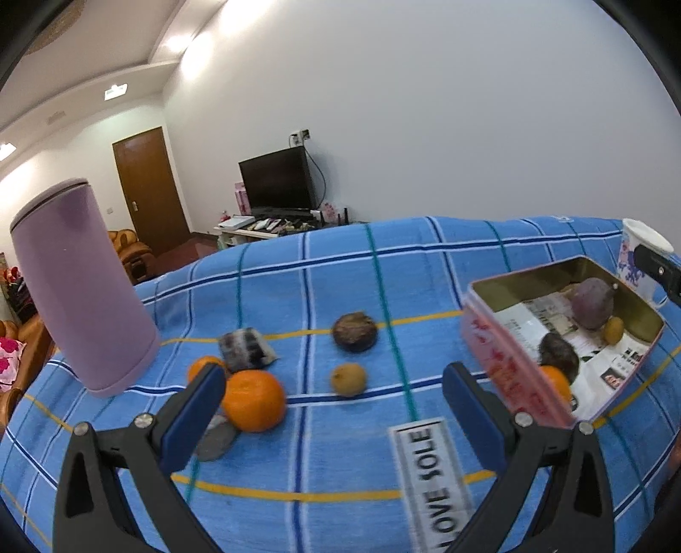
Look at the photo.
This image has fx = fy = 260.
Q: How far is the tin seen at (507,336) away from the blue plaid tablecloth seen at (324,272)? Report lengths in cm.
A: Approximately 19.2 cm.
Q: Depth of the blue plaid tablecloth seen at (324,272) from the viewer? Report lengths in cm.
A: Approximately 28.0 cm.
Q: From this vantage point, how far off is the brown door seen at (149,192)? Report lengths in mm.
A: Approximately 3194 mm.
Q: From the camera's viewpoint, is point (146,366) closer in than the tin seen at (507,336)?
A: No.
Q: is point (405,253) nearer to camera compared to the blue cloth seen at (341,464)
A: No.
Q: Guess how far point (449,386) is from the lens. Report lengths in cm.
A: Approximately 10.0 cm.
